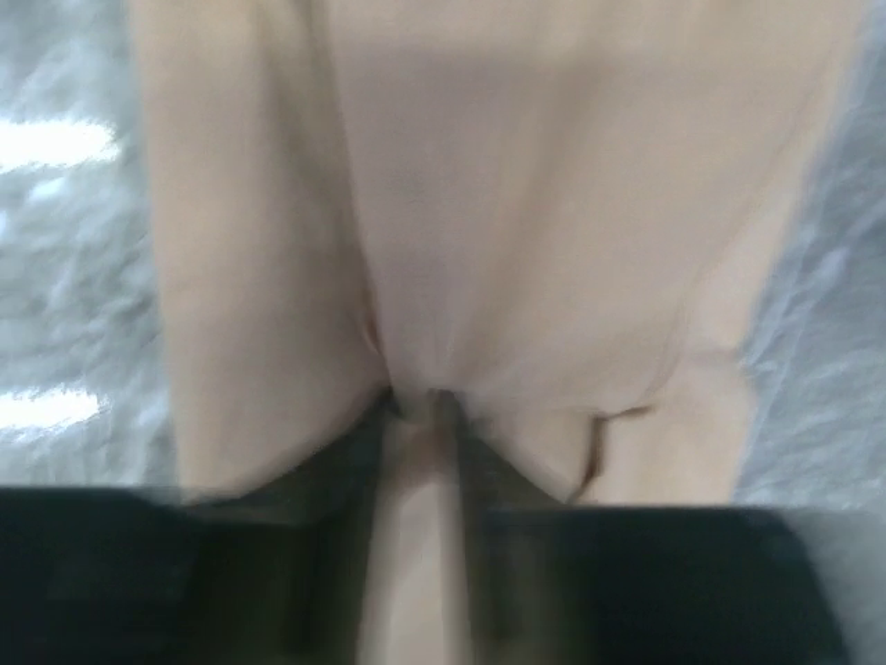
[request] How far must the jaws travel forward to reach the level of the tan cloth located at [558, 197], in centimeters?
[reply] 6
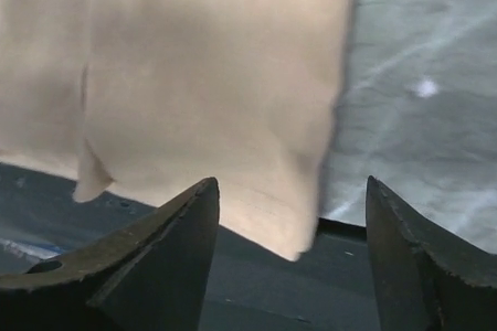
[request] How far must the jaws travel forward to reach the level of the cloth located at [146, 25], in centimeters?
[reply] 7
